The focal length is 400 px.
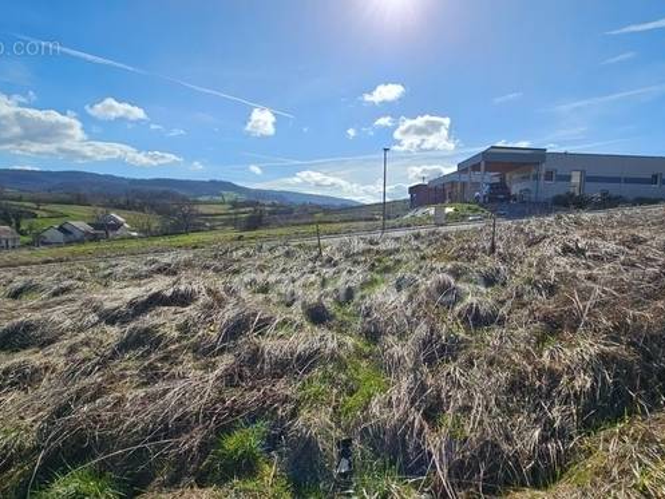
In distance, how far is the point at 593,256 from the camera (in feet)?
19.1

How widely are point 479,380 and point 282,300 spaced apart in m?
3.46

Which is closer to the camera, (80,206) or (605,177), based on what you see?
(605,177)

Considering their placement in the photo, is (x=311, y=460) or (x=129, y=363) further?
(x=129, y=363)

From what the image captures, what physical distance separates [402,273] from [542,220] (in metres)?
4.65

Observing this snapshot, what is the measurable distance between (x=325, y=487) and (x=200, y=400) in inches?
55.2

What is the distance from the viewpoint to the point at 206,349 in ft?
15.2

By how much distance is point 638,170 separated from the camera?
3065 centimetres

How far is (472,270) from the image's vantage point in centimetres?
603

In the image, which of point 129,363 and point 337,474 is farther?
point 129,363

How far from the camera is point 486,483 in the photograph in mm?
2750

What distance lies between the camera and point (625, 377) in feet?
10.6

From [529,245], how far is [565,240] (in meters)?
0.62

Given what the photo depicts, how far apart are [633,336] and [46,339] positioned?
21.8 feet

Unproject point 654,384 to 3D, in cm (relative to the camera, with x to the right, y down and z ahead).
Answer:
(272, 114, 314)

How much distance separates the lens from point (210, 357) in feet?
14.7

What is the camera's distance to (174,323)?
204 inches

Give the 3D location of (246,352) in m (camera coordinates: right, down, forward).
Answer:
(-0.89, 1.10, 4.35)

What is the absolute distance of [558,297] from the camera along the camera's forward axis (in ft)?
14.9

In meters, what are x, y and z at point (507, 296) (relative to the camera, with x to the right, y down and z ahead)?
(2.33, 0.62, 5.08)

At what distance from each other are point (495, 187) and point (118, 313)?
1038 inches

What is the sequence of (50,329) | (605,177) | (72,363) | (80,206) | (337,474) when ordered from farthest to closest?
(80,206)
(605,177)
(50,329)
(72,363)
(337,474)

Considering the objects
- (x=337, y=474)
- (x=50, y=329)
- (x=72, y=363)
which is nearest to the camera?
(x=337, y=474)
